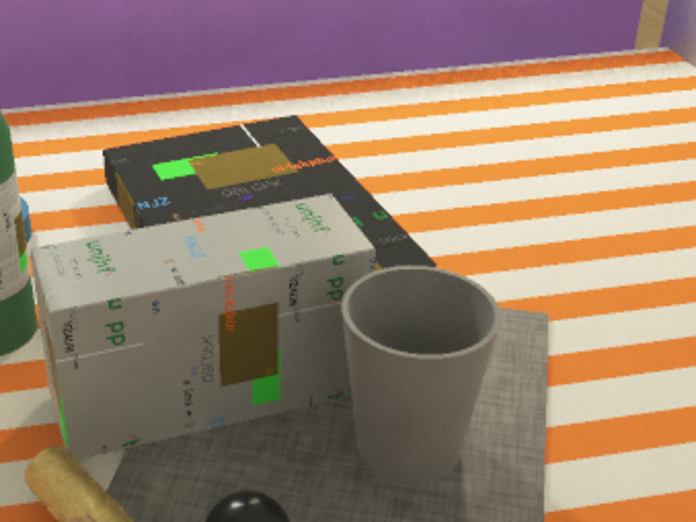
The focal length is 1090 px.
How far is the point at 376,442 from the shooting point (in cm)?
57.1

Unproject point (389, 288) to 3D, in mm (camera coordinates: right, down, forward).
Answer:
(21, 15, 586)

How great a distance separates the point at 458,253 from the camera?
0.774m

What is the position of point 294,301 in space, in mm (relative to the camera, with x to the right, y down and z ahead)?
(-29, 21, 583)

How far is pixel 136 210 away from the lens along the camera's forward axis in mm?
748

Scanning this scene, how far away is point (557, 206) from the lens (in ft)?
2.735

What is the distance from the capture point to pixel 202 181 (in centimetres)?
78.3

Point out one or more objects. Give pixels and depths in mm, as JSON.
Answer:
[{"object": "box", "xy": [198, 321], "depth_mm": 565}]

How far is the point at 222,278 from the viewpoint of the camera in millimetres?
557

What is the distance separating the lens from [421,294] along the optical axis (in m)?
0.591

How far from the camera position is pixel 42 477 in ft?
1.771
